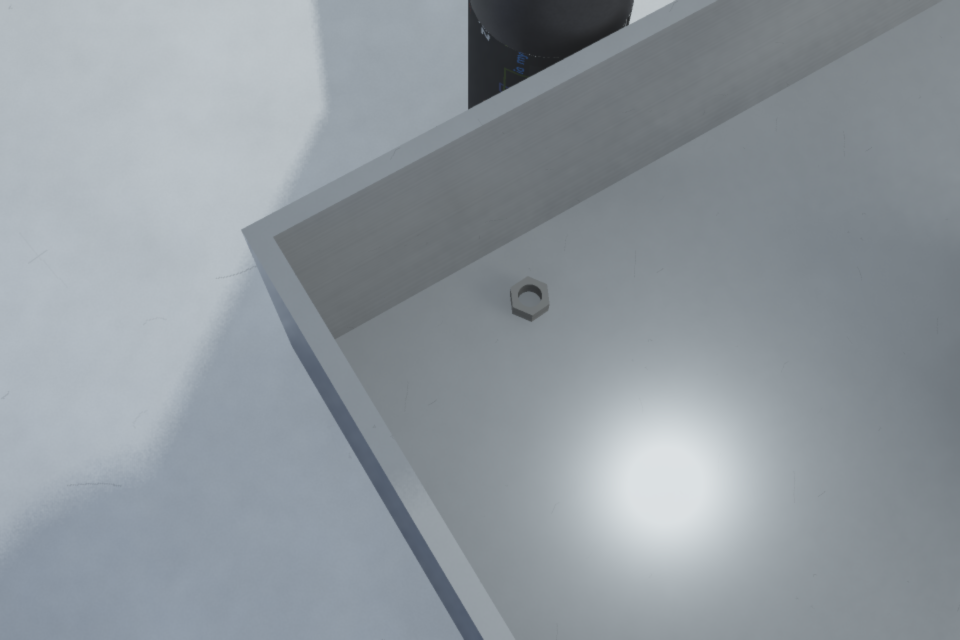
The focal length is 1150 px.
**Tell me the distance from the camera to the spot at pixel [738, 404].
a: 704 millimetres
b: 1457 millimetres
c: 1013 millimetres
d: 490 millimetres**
d

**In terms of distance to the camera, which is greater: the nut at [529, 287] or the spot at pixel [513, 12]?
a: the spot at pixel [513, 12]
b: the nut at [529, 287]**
b

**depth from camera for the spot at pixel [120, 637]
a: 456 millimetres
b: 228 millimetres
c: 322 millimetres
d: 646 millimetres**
a

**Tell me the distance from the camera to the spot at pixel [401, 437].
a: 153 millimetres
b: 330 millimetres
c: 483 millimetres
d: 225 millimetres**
c

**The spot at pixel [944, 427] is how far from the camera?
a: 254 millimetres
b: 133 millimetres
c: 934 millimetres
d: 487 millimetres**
d

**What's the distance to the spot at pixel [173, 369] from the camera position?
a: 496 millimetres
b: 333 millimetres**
a

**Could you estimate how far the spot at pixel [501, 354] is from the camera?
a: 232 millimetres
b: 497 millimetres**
b

